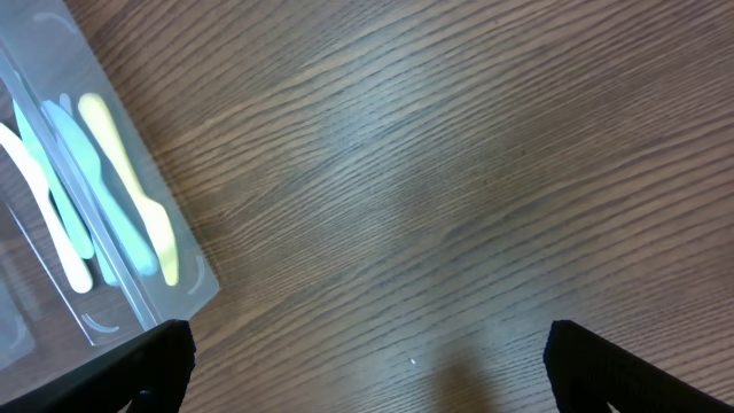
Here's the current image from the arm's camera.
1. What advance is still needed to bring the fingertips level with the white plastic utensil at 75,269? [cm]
21.4
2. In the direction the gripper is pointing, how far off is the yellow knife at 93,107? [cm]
24.0
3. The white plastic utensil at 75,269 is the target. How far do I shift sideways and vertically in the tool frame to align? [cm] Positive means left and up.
[27.0, -12.6]
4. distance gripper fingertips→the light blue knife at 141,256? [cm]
30.4
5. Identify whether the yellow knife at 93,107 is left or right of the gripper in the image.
left
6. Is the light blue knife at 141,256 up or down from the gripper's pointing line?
down
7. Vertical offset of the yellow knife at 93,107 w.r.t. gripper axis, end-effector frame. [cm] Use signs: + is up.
1.8
